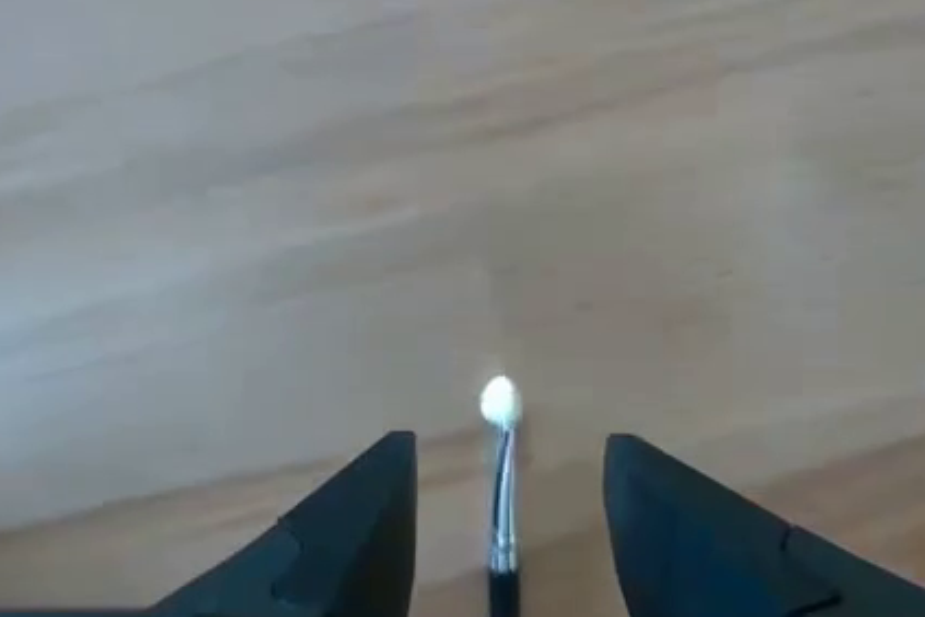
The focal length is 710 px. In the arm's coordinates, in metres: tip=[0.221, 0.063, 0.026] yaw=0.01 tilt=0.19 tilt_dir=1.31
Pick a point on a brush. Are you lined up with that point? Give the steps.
Brush: at (499, 521)
Where the gripper would land: (503, 423)
Offset right in the image ≈ 0.000 m
Offset up in the image ≈ -0.021 m
Image right, in the arm's axes = (cos(yaw), sin(yaw)) = (cos(0.01), sin(0.01)) = (1.000, 0.010)
Image up, in the arm's axes = (-sin(yaw), cos(yaw)) = (-0.010, 1.000)
Move = offset right × image right + offset up × image up = 0.000 × (1.000, 0.010) + (-0.021) × (-0.010, 1.000) = (0.000, -0.021) m
Target = tip + move = (0.221, 0.063) + (0.000, -0.021) = (0.221, 0.042) m
Length of the move = √(0.000² + (-0.021)²) = 0.021 m
Lined up (within 0.02 m)? 0.021 ≥ 0.02, so no
